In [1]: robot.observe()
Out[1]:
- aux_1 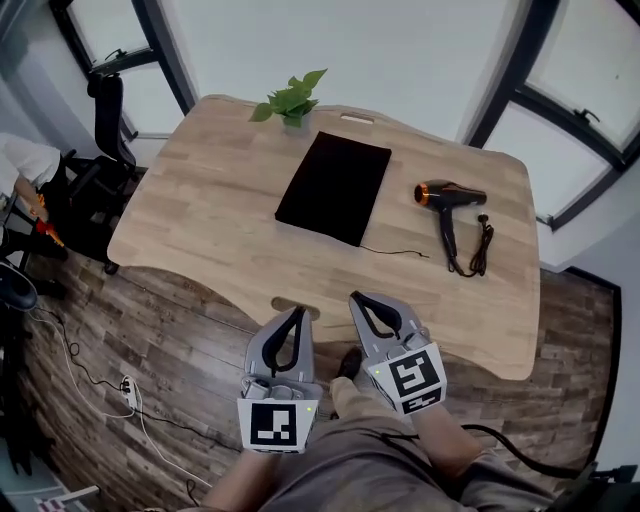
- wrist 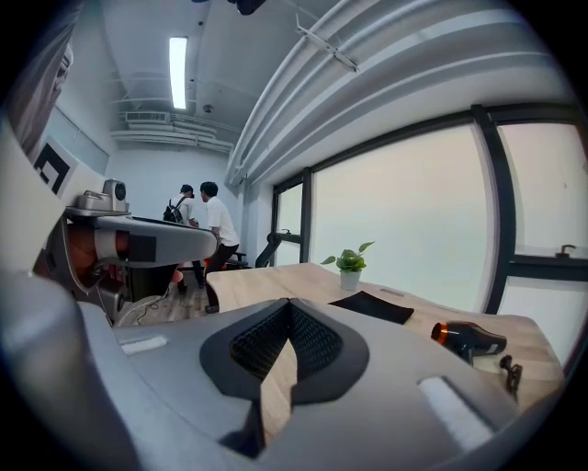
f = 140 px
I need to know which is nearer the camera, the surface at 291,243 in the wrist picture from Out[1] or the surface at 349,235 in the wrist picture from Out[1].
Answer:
the surface at 349,235 in the wrist picture from Out[1]
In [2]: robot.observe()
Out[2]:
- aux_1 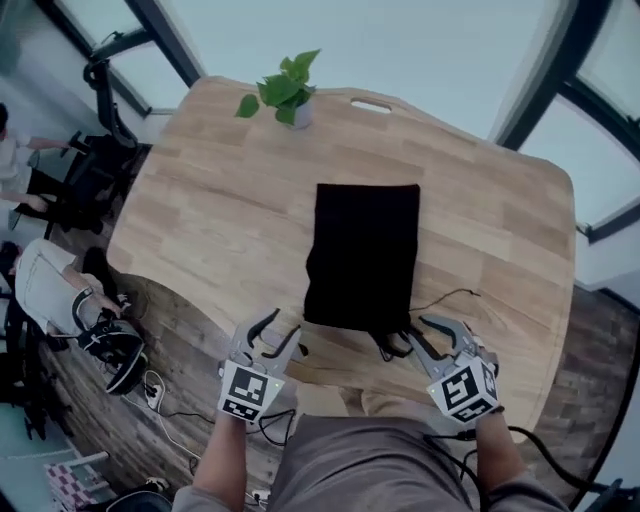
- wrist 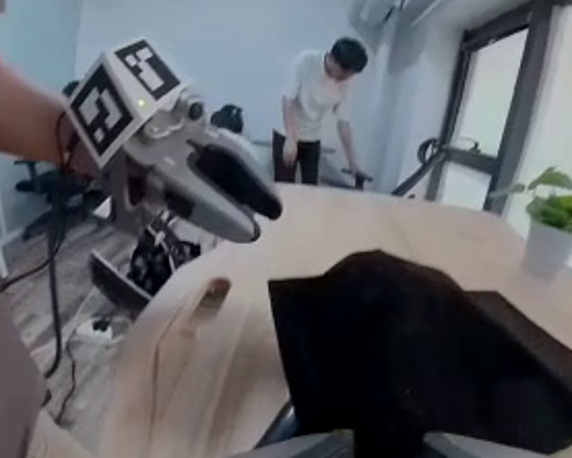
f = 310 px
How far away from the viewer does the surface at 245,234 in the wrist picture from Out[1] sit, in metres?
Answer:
around 2.77 m
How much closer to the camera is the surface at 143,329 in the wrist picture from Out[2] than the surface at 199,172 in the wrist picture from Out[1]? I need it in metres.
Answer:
2.13 m
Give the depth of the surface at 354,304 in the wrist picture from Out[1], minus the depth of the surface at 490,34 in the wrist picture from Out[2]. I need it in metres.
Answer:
-1.01 m
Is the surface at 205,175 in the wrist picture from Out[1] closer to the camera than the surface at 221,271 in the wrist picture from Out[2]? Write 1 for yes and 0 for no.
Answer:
0
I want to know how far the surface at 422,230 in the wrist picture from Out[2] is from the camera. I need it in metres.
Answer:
around 0.64 m
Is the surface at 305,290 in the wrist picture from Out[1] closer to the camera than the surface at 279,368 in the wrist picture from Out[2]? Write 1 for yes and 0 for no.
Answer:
0
